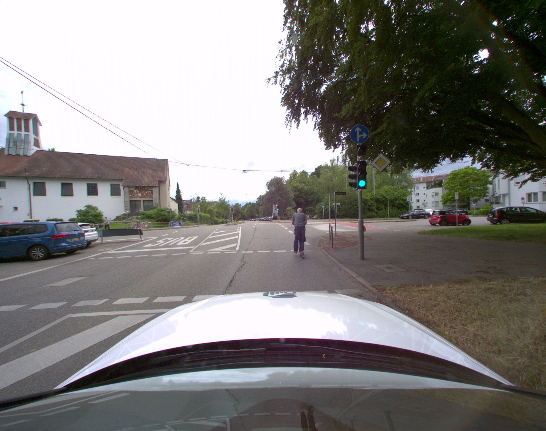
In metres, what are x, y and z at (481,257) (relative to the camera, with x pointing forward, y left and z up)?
(5.79, -5.80, -1.20)

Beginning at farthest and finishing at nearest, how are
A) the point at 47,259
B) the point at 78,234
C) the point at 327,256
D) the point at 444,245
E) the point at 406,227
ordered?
the point at 406,227 > the point at 78,234 > the point at 47,259 > the point at 444,245 > the point at 327,256

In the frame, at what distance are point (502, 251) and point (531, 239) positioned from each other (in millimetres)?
3082

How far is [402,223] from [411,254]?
17.9 meters

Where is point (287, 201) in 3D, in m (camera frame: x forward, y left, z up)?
(46.67, -2.52, 2.93)

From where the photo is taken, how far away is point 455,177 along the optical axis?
48.8 metres

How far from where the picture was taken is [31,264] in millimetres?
7775

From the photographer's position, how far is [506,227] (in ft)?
39.5

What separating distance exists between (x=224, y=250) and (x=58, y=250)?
699 centimetres

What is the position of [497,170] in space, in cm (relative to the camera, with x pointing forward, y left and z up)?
(1167, -1262, 245)

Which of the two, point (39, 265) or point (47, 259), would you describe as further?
point (47, 259)

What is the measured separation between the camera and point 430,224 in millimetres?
20854

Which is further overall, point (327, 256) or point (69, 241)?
point (69, 241)

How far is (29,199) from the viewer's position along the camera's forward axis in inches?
1282

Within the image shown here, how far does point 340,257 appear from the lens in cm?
704

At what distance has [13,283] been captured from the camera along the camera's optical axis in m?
5.32

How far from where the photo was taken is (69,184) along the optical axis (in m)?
34.9

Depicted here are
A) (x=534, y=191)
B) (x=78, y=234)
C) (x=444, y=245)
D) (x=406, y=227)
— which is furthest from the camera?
(x=534, y=191)

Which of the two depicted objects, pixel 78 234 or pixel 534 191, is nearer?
pixel 78 234

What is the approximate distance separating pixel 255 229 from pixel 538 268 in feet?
56.7

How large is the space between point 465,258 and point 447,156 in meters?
8.93

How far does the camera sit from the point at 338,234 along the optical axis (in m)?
13.9

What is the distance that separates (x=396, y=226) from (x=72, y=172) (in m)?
49.8
